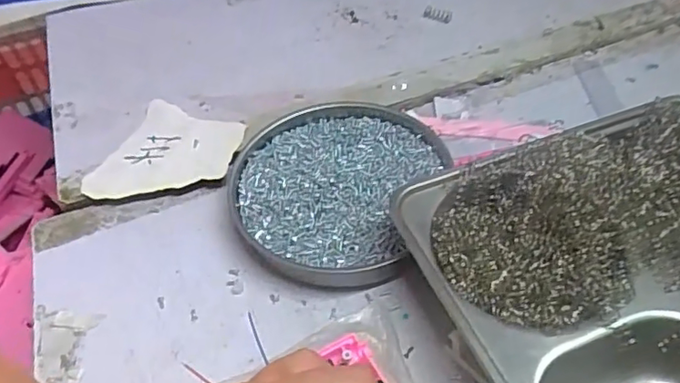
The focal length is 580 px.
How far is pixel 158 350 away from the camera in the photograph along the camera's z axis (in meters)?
0.320

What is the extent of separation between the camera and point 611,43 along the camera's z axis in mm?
465

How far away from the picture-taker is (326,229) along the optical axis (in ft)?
1.165

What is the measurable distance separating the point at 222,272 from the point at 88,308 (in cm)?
7.8

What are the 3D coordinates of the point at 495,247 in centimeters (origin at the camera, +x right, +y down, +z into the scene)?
(8.0, 2.9, 29.7)

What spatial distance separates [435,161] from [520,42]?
0.530ft

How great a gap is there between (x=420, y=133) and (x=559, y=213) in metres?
0.117

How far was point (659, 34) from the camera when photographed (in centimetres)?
46.9

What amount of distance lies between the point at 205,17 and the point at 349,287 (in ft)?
1.068

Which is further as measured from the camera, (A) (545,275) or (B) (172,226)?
(B) (172,226)

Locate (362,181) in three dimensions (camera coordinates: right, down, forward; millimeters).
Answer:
(14, -6, 376)

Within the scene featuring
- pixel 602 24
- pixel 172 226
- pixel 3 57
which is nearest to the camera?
pixel 172 226

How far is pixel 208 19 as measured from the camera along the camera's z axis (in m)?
0.536

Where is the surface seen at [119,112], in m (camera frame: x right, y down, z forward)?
(-0.171, -0.061, 0.451)

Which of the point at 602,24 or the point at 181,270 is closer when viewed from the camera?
the point at 181,270

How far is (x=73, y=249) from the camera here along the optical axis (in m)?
0.364

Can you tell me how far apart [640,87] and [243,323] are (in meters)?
0.333

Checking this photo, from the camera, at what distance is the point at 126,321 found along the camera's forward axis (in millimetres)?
331

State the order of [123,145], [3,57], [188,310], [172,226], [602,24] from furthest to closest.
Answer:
[3,57], [602,24], [123,145], [172,226], [188,310]

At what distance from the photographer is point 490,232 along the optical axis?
0.993 feet

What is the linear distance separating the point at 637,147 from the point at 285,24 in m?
0.308

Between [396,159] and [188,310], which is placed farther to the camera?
[396,159]

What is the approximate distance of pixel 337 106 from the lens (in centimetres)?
40.9
